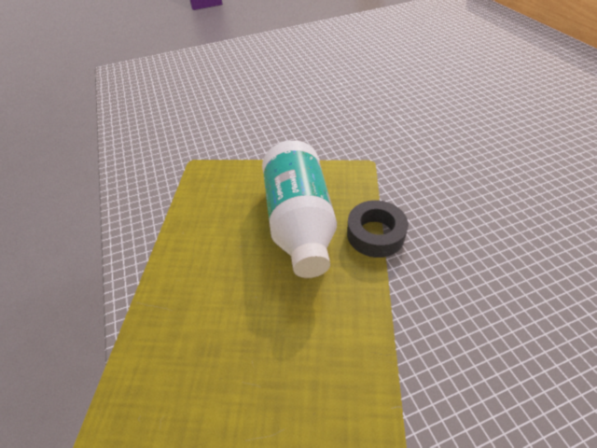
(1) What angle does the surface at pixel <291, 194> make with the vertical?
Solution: around 76 degrees
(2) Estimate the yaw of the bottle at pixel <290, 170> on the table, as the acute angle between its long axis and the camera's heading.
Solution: around 5 degrees
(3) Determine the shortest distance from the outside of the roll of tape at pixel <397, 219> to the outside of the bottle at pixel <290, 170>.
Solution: around 1.4cm
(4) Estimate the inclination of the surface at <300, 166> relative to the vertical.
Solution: around 77 degrees
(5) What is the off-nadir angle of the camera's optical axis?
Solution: around 41 degrees
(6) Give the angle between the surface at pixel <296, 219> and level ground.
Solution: around 36 degrees
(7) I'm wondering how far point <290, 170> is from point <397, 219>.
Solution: around 10.8cm
